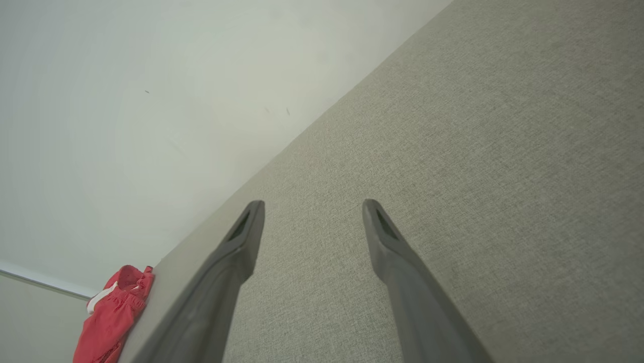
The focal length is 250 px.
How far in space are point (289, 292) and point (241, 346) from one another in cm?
7.1

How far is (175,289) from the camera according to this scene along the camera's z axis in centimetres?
39.8

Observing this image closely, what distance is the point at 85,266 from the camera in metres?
0.815

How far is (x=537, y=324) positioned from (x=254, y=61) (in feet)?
1.813

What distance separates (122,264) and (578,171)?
1.128 metres

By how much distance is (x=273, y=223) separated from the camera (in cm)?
30.6

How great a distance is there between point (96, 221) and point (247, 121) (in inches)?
22.47

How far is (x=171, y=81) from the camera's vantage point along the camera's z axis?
20.03 inches

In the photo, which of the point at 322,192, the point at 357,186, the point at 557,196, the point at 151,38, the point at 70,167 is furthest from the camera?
the point at 70,167

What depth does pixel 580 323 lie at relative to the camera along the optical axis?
0.356 ft

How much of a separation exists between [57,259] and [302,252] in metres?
1.023

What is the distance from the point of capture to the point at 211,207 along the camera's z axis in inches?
28.56

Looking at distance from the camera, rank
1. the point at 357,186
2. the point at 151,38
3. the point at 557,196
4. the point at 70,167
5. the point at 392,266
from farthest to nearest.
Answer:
the point at 70,167 > the point at 151,38 > the point at 357,186 > the point at 557,196 > the point at 392,266

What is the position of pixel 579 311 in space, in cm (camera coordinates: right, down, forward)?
(12.5, 6.3, 11.1)

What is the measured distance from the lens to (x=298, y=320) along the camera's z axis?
206 millimetres

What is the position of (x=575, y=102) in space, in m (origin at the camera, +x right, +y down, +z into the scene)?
(0.171, -0.052, 0.157)

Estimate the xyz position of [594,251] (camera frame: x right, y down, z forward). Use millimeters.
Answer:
(138, 36, 116)

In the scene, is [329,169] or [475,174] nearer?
[475,174]

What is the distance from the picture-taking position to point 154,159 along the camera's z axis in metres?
0.611

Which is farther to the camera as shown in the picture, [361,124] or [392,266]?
[361,124]

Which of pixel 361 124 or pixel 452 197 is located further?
pixel 361 124

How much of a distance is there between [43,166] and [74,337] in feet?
2.115

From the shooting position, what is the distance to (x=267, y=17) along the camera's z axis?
45.8cm
